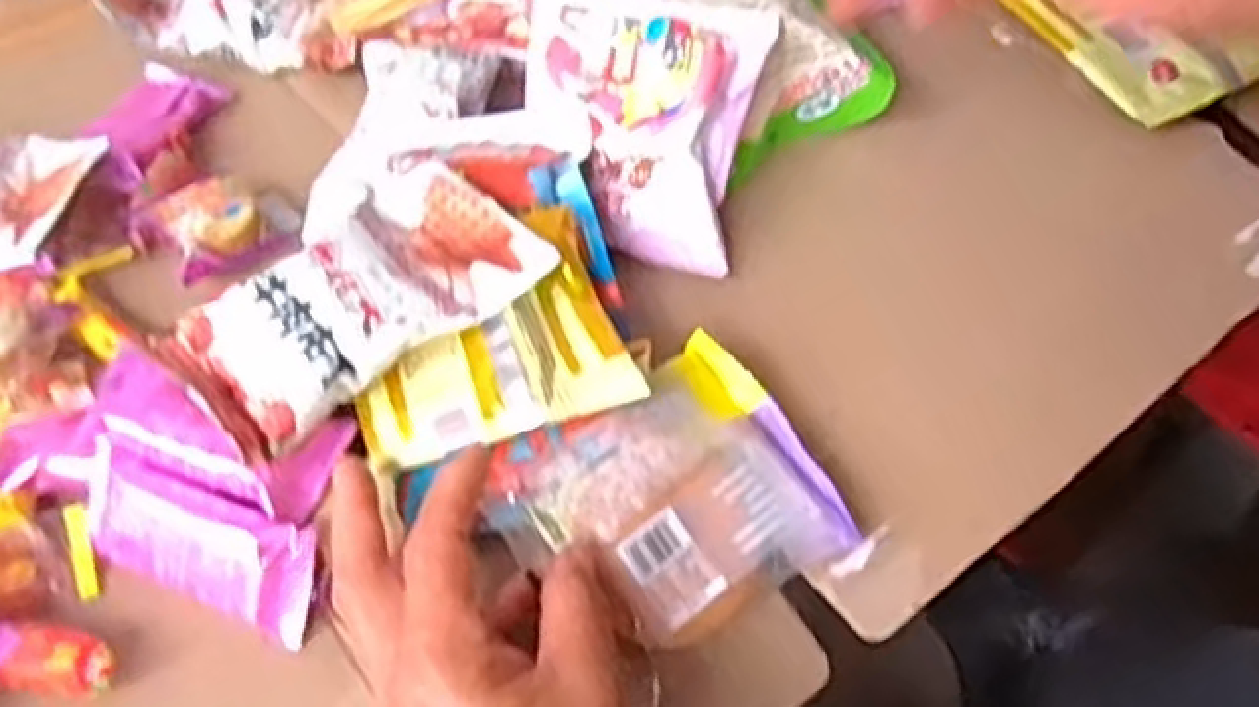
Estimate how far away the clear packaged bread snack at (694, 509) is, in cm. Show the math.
Edges: (487, 584), (782, 409)
Physical size: about 12.5 cm
Apparent size = sqrt((782 - 487)^2 + (584 - 409)^2) = 343 px
Focal length: about 1140 px
Distance from the camera = focal length * physical size / apparent size = 1140 * 12.5 / 343 = 41.5 cm
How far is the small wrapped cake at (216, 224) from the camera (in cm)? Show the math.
Edges: (132, 222), (301, 224)
Physical size: about 7.7 cm
Apparent size = sqrt((301 - 132)^2 + (224 - 222)^2) = 169 px
Distance from the camera = focal length * physical size / apparent size = 1140 * 7.7 / 169 = 51.9 cm
